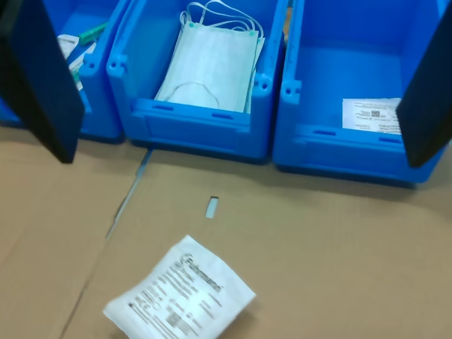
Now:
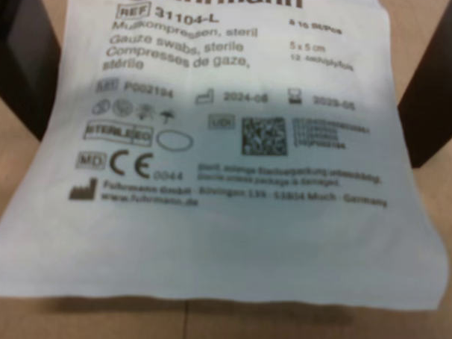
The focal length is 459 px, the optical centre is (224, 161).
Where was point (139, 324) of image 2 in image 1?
out of view
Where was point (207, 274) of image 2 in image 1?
out of view
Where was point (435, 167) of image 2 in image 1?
out of view
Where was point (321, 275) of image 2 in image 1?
out of view
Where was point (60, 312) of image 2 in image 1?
out of view
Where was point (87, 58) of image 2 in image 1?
[136, 291]
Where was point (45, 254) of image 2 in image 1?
out of view
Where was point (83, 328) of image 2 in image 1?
out of view
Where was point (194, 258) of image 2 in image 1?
out of view
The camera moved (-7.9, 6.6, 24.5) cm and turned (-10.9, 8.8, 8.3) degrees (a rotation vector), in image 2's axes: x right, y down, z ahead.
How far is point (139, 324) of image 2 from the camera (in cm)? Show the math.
Match in image 1: out of view, so can't triangulate
Estimated depth ≈ 9.1 cm
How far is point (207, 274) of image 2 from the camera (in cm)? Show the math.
Match in image 1: out of view, so can't triangulate
Estimated depth ≈ 8.0 cm
